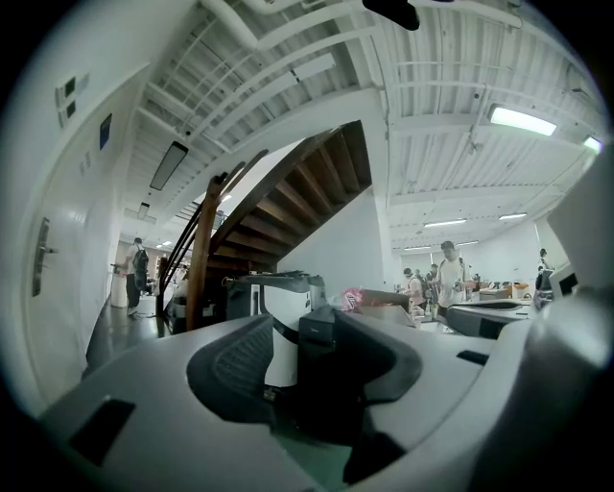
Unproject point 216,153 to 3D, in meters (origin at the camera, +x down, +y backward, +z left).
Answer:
(-1.276, -1.736, 1.325)

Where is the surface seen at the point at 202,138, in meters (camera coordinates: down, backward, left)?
(-1.358, -1.456, 1.389)

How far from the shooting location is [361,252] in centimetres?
223.3

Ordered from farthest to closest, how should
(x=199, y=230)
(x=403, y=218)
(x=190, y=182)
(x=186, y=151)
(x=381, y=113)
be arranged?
(x=403, y=218) → (x=190, y=182) → (x=199, y=230) → (x=186, y=151) → (x=381, y=113)

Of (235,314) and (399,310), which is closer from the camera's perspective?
(399,310)

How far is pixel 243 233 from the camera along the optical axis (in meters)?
1.89

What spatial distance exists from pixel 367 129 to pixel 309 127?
0.60 m

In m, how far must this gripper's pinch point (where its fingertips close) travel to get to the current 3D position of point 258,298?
1.14

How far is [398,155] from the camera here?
68.41 inches

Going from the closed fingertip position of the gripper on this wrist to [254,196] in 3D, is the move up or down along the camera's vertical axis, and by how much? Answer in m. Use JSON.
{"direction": "up", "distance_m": 0.530}

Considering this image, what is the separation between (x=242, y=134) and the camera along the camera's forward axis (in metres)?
1.50

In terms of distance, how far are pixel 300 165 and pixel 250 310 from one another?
149.1 centimetres

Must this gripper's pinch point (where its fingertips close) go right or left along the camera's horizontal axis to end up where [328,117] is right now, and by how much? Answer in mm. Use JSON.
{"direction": "right", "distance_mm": 193}

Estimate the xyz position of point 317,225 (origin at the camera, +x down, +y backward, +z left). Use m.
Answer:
(-0.273, -2.563, -0.176)

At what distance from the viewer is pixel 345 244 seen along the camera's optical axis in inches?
92.79

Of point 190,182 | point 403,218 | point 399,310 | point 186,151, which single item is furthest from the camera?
point 403,218

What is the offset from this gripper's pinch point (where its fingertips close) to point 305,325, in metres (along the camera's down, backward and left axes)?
(0.447, -0.678, 0.017)

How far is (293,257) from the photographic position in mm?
2709

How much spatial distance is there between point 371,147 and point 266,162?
1.25m

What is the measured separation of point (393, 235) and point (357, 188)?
10.122 feet

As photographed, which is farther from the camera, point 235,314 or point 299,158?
point 299,158

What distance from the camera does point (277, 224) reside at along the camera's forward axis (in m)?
2.10

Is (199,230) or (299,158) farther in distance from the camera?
(199,230)

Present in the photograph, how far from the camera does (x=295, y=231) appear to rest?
2.32 metres

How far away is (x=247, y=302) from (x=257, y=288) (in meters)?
0.15

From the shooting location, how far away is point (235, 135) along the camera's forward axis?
58.80 inches

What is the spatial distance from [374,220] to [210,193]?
253.7cm
